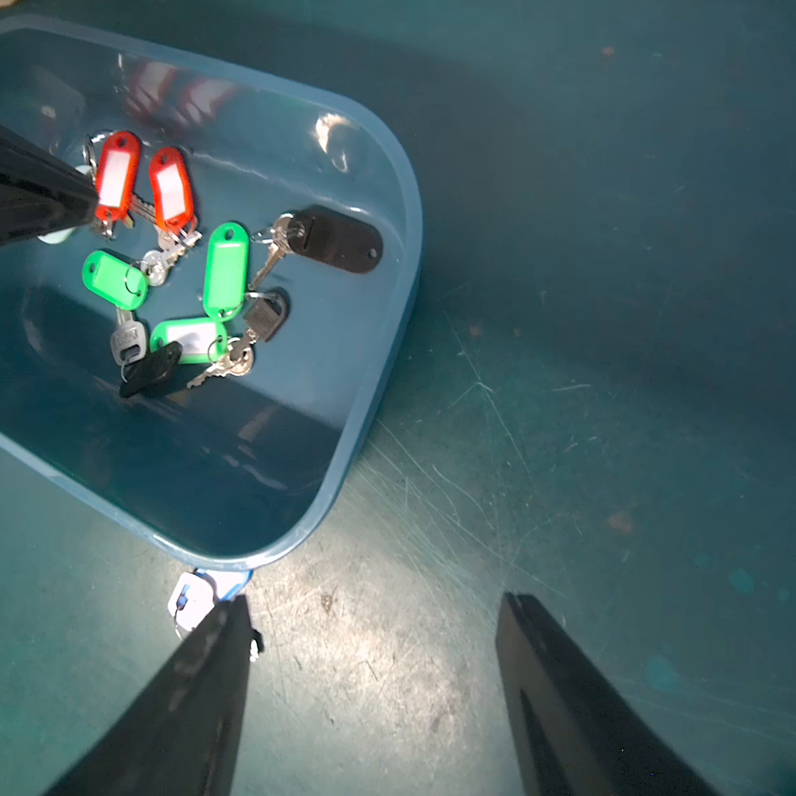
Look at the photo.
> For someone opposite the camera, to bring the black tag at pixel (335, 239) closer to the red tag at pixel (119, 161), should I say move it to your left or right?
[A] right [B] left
A
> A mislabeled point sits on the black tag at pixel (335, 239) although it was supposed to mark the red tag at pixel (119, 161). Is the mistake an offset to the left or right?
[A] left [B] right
B
